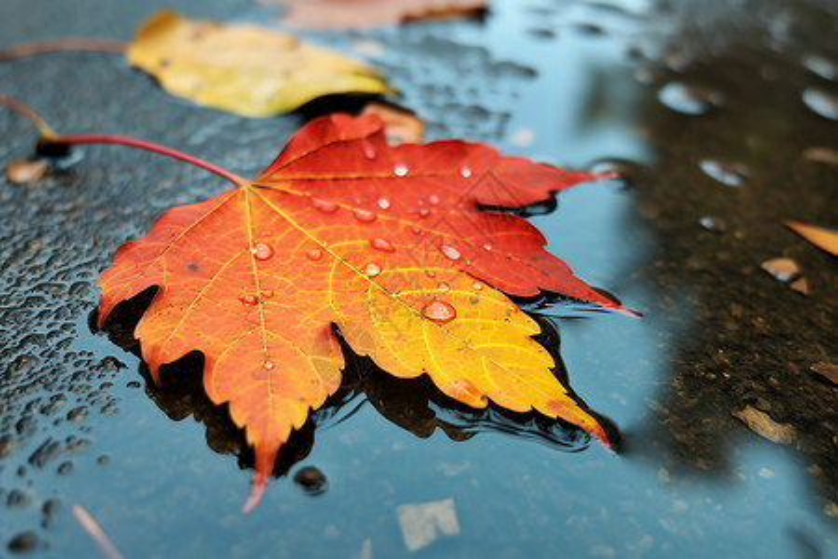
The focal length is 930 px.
- is the maple leaf at (356, 280) further away than 82 mm from cam
- Yes.
- Is the water droplet at (689, 99) at a shallower depth than point (511, 360)?
- No.
- If you measured straight from the maple leaf at (356, 280) to the water droplet at (689, 99) with a ruler, what would you get?
- Approximately 107 mm.
- In three-dimensional space, how far apart are the leaf stem at (149, 148) and the dry leaf fragment at (244, 66)?
- Roughly 35 mm in a straight line.
